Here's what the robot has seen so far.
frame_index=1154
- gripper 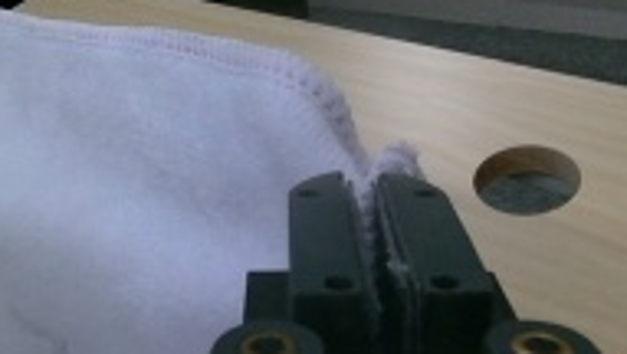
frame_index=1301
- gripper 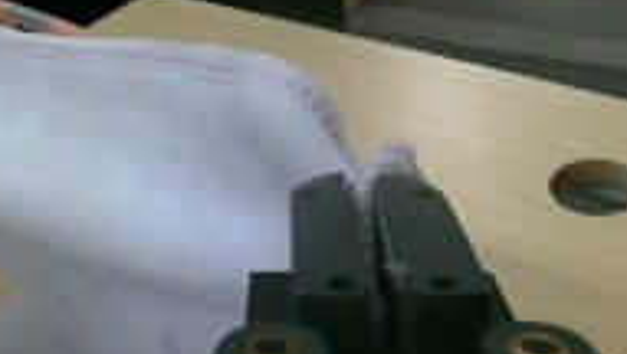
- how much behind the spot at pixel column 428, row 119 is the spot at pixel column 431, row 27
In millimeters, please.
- 1408 millimetres.
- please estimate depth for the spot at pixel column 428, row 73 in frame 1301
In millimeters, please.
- 538 millimetres.
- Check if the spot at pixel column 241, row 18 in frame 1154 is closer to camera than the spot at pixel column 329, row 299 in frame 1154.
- No.
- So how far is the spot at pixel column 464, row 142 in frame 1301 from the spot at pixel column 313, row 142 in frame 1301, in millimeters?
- 359 millimetres.
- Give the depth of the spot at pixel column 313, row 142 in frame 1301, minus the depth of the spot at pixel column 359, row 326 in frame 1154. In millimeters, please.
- 42 millimetres.
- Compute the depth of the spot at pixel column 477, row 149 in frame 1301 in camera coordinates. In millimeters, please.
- 455 millimetres.
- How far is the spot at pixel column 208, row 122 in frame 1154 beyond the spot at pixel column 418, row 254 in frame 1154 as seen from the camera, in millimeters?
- 69 millimetres.
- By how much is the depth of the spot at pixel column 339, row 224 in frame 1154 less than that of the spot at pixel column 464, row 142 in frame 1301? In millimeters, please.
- 372 millimetres.
